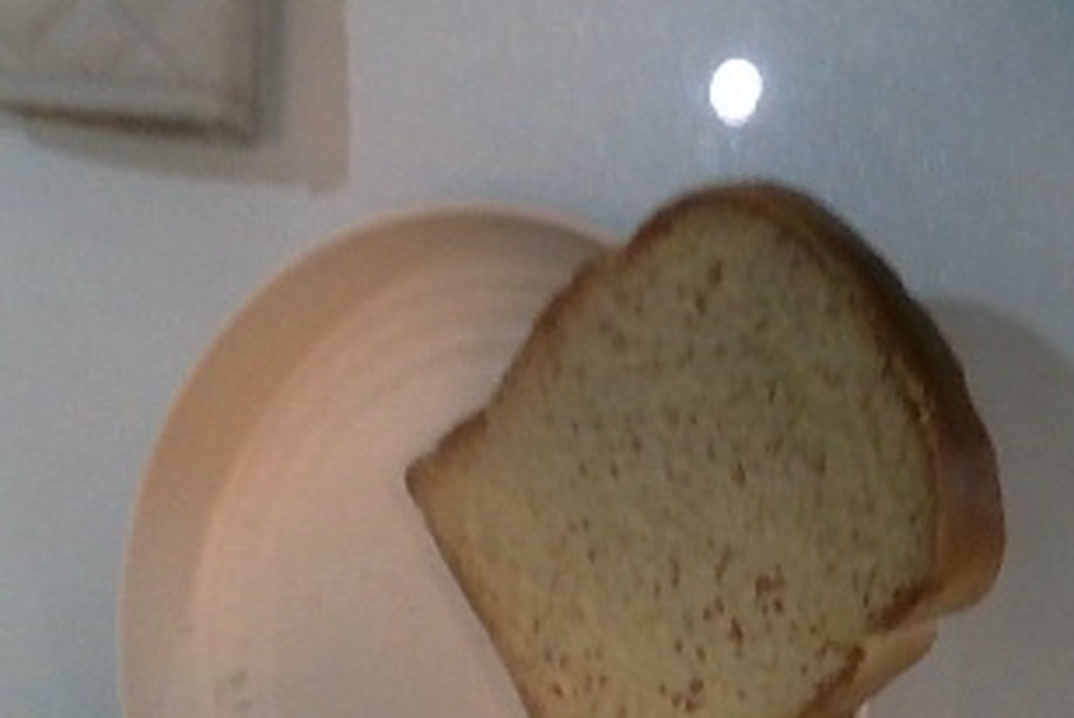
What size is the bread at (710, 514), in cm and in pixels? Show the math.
Real span ≈ 11.2 cm
Edge pixels: (553, 294), (854, 716)
Span in pixels = √((854 - 553)² + (716 - 294)²) = 518 px
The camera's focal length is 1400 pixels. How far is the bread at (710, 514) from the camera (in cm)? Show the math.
Distance = focal length × real span / span in pixels = 1400 × 11.2 / 518 = 30.3 cm
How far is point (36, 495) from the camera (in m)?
0.462
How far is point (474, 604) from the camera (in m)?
0.341
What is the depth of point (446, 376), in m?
0.369
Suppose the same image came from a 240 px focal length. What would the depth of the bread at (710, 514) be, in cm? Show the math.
Distance = focal length × real span / span in pixels = 240 × 11.2 / 518 = 5.2 cm
